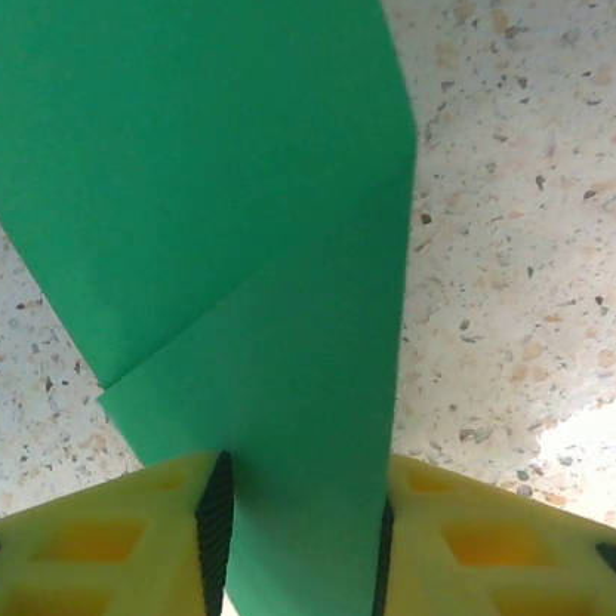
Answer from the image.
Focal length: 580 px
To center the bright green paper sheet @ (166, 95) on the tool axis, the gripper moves 2.6 centimeters left and 5.2 centimeters up.
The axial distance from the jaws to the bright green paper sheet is 4.8 centimeters.
